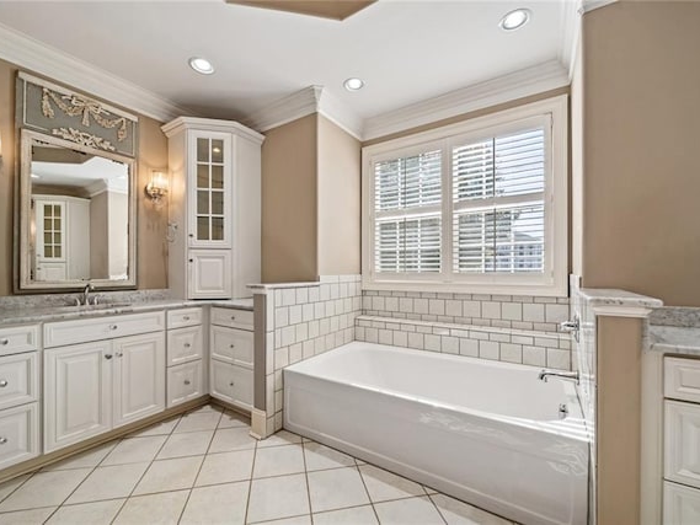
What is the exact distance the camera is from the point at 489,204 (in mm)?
2378

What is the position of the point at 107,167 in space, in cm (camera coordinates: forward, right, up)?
(230, -197, 77)

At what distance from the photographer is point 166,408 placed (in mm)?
2155

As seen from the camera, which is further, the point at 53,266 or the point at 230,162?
the point at 230,162

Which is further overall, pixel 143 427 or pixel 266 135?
pixel 266 135

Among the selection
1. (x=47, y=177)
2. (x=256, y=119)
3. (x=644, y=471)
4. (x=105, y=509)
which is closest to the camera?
(x=644, y=471)

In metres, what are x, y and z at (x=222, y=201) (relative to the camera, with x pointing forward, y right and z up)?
(2.63, -1.17, 0.56)

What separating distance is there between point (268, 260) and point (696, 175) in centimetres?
277

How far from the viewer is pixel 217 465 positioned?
5.59 feet

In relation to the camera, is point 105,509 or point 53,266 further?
point 53,266

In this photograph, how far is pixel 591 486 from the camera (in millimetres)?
1209

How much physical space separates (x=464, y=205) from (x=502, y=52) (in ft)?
3.47

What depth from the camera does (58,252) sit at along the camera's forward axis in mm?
2032

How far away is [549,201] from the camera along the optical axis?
217 cm

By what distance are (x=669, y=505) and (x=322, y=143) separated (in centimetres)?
269

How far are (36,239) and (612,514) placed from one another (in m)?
3.34

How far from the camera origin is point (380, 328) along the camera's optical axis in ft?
9.02

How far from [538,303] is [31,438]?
129 inches

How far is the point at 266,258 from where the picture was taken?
9.32 feet

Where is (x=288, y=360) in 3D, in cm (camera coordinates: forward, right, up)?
(215, -46, -73)

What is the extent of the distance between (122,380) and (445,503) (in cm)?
209

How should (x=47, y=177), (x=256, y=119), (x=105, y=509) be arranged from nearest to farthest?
(x=105, y=509)
(x=47, y=177)
(x=256, y=119)

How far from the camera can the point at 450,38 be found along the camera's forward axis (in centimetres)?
188
